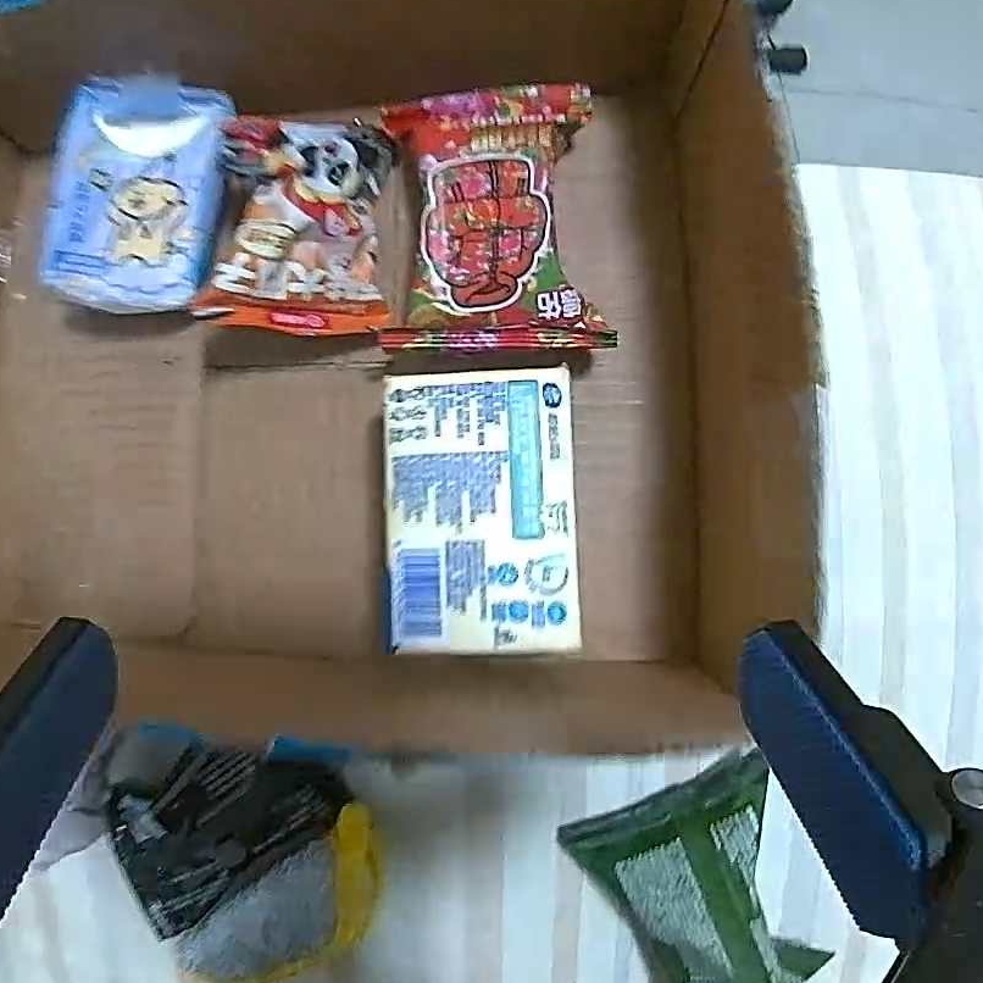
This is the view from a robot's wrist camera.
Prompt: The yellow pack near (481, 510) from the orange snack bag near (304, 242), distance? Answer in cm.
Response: 11.6 cm

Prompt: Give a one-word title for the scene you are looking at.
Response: Packages

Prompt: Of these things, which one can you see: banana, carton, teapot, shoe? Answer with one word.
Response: Carton

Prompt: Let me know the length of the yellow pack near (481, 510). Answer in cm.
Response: 9.0 cm

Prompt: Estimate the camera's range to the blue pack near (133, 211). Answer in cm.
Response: 28.5 cm

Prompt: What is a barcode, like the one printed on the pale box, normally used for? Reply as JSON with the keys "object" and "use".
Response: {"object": "barcode", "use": "identifying a product when it is scanned"}

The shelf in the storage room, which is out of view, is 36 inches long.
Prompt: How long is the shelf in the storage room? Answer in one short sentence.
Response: The shelf is 36 inches long.

